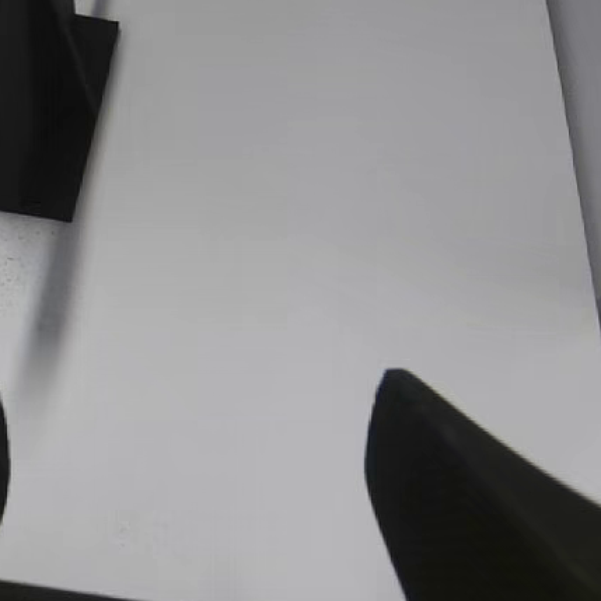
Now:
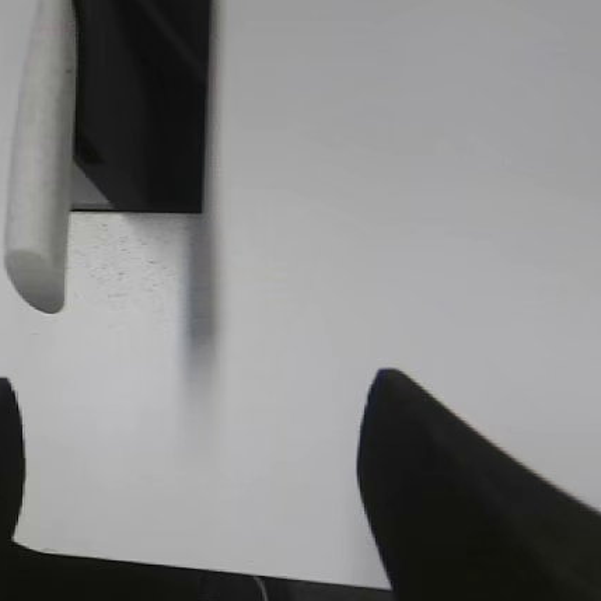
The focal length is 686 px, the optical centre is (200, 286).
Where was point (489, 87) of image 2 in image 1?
[338, 167]
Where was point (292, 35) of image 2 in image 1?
[178, 96]
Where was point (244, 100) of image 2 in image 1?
[127, 137]
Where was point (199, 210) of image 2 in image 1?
[69, 219]
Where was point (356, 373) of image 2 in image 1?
[199, 388]
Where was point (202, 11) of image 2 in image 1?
[101, 61]
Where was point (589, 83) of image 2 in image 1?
[417, 178]
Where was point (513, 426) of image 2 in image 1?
[340, 454]
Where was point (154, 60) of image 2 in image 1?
[51, 76]
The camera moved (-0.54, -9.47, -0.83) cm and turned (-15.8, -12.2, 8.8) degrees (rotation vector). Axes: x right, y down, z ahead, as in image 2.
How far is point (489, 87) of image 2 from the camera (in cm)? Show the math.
In image 1: (338, 167)
Lens distortion: small
Without the rotation = (338, 167) rotated by (15.8, 12.2, -8.8) degrees = (483, -97)
Parallax in y = -97 − 87 = -184 px
Pixels from centre = -97 − 286 = -383 px
Depth = (focal length × move down − pixels from centre × move ahead) / parallax = (686 × (-9.47) − (-383) × (-0.83)) / (-184) = (-6496.42 − 317.89) / (-184) = -6814.31 / (-184) = 37.0 cm
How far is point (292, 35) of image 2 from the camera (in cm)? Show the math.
In image 1: (178, 96)
Lens distortion: small
Without the rotation = (178, 96) rotated by (15.8, 12.2, -8.8) degrees = (283, -140)
Parallax in y = -140 − 35 = -175 px
Pixels from centre = -140 − 286 = -426 px
Depth = (focal length × move down − pixels from centre × move ahead) / parallax = (686 × (-9.47) − (-426) × (-0.83)) / (-175) = (-6496.42 − 353.58) / (-175) = -6850 / (-175) = 39.1 cm
